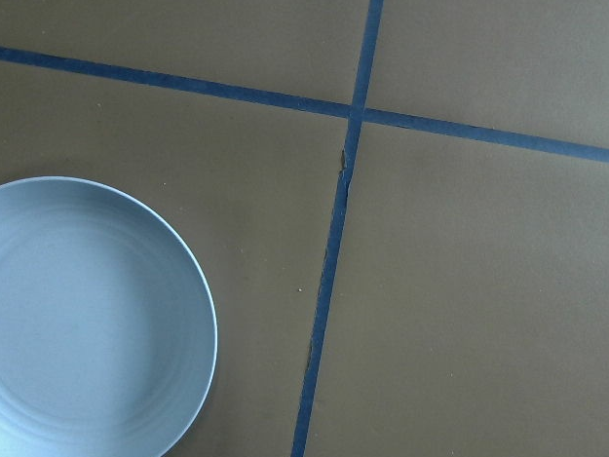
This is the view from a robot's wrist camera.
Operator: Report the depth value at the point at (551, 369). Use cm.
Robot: Looks like 35 cm.
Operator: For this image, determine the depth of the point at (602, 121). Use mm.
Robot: 342 mm or so.
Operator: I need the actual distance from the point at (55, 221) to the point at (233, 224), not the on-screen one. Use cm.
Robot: It's about 13 cm.
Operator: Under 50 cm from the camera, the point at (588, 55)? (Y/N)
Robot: Y.
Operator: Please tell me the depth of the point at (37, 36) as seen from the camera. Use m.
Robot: Estimated at 0.34 m.
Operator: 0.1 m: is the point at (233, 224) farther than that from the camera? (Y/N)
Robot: Y.
